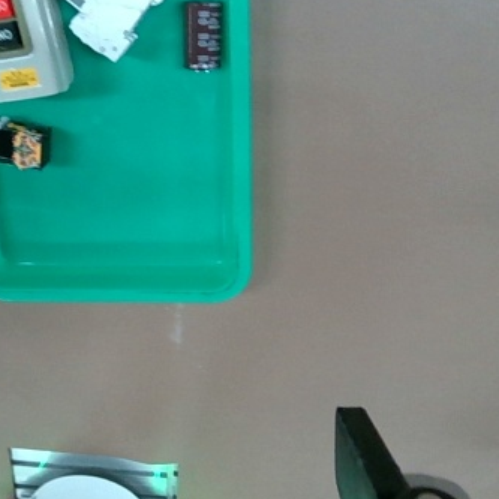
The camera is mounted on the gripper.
The straight-line distance between the gripper tips and the green tray @ <215, 135> is 13.9 in.
